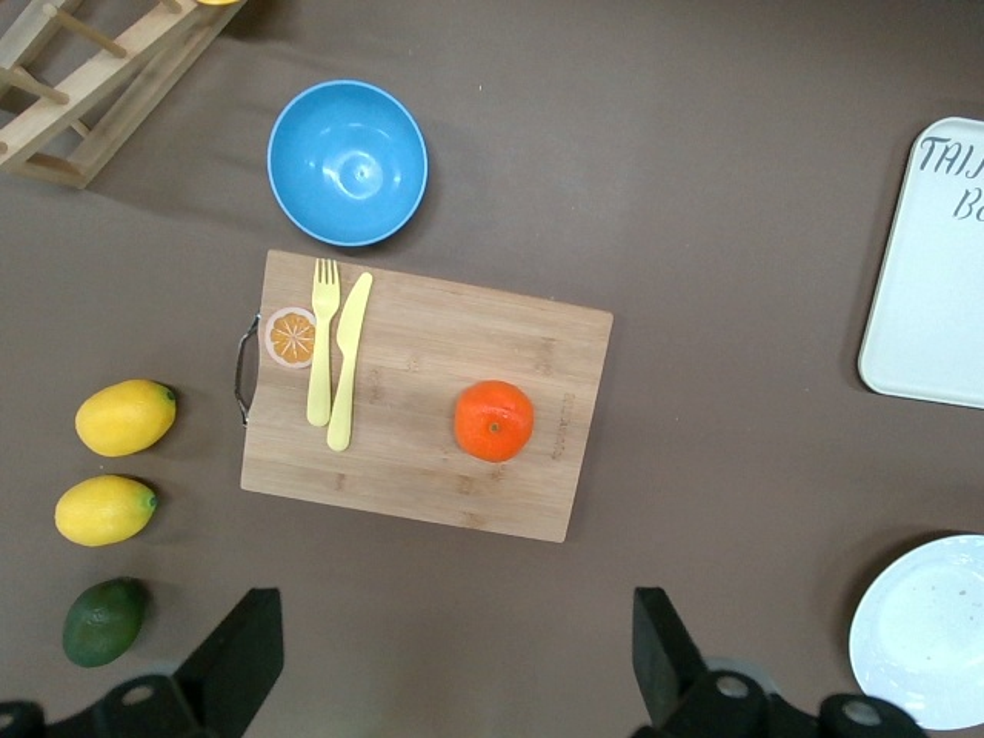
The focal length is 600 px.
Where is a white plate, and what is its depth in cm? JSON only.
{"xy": [917, 629], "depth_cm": 64.0}
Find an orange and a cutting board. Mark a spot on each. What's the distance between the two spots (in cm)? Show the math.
Orange: pixel (494, 411), depth ≈ 52.8 cm
Cutting board: pixel (438, 337), depth ≈ 57.2 cm
Difference in the image plane ≈ 8.6 cm
Depth difference = 57.2 − 52.8 = 4.4 cm
Straight-line distance = √(difference in the image plane² + depth difference²) = √(8.6² + 4.4²) = 9.7 cm
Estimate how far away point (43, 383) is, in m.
0.578
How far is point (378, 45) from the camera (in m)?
0.539
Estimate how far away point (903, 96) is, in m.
0.557
